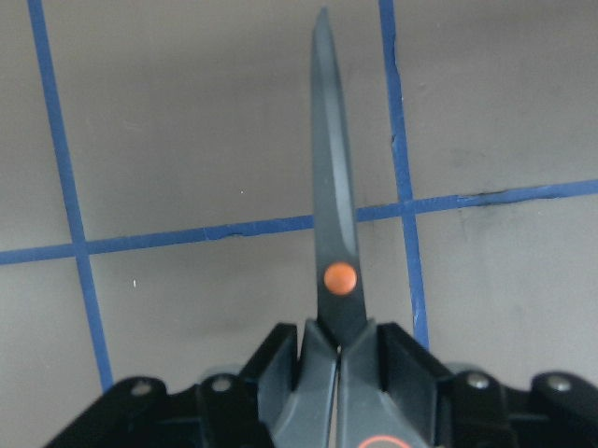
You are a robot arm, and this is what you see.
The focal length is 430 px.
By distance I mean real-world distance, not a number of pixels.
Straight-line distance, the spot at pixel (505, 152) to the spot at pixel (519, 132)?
0.7 inches
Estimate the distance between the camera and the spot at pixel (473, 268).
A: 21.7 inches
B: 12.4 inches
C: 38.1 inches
B: 12.4 inches
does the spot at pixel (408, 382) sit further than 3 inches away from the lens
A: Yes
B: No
A: Yes
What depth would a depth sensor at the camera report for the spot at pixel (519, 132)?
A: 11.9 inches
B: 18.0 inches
A: 11.9 inches
